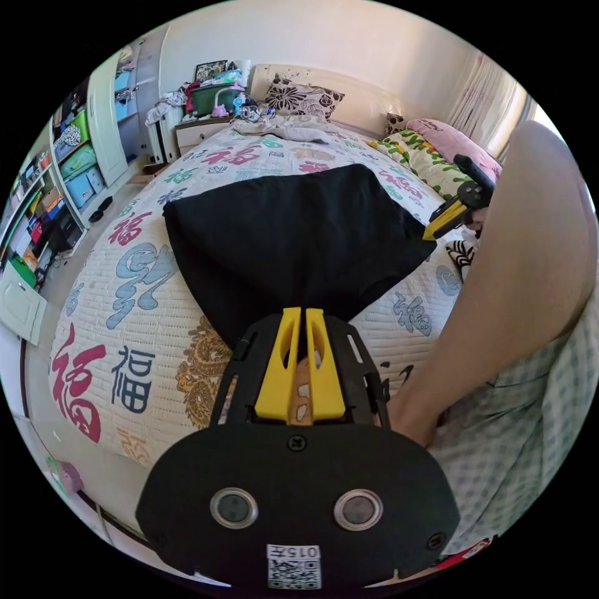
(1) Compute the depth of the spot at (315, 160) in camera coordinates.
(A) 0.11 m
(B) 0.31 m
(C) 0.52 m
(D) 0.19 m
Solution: C
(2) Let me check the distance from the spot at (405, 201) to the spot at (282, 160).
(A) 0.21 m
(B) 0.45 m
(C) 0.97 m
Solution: B
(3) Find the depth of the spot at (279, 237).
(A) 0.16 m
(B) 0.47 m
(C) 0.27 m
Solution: C
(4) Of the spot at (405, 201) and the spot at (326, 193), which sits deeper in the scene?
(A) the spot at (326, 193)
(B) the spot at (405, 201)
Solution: B
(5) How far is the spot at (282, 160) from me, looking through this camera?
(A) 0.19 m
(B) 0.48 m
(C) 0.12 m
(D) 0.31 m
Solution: B
